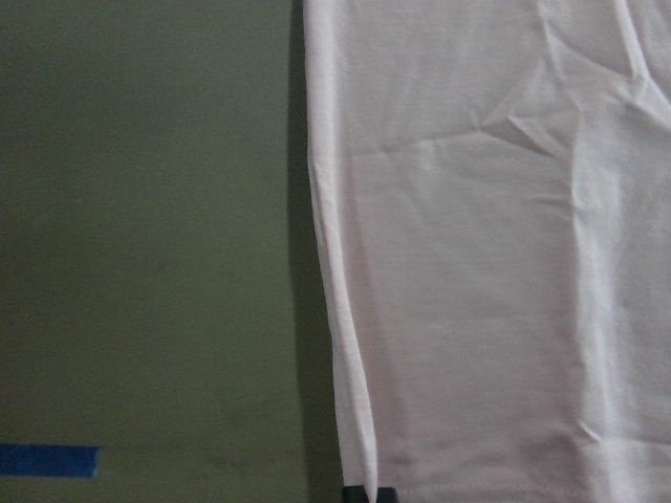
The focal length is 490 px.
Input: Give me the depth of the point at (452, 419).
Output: 18.2 cm
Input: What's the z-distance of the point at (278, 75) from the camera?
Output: 18.0 cm
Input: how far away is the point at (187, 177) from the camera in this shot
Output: 17.5 cm
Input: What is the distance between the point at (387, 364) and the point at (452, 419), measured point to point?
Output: 3.3 cm
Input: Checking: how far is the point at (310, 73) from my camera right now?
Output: 18.2 cm
